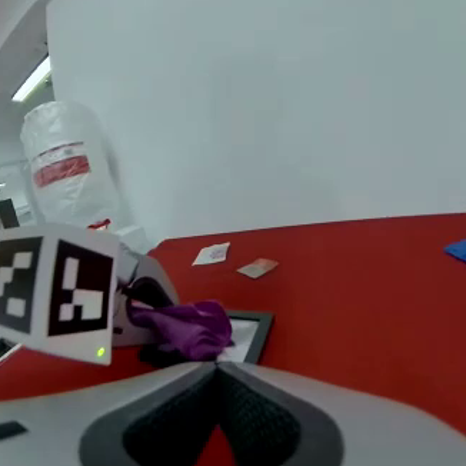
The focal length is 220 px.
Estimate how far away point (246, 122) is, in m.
0.569
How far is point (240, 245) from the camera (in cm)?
59.4
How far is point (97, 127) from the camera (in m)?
0.638
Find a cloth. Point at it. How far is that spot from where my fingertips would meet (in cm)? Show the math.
Where the fingertips would meet: at (199, 358), depth ≈ 10.7 cm
Cloth: at (197, 330), depth ≈ 21.2 cm
Forward = object depth - fingertip depth = 21.2 - 10.7 = 10.5 cm
Right of the fingertips ≈ -0.8 cm
Down from the fingertips ≈ 2.2 cm
Distance = sqrt(forward^2 + right^2 + down^2) = sqrt(10.5^2 + (-0.8)^2 + 2.2^2) = 10.8 cm
